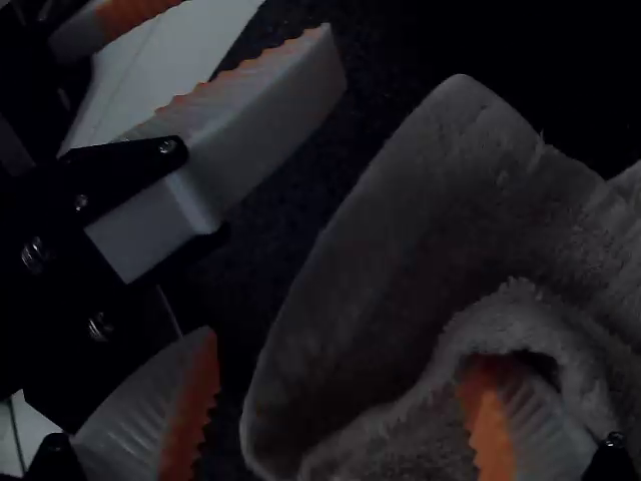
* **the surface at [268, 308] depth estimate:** 26 cm.
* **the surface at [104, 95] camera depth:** 51 cm.
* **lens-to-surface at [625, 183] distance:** 15 cm.
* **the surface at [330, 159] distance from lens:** 25 cm.
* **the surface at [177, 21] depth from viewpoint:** 42 cm.
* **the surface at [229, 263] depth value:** 29 cm.
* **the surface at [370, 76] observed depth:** 24 cm.
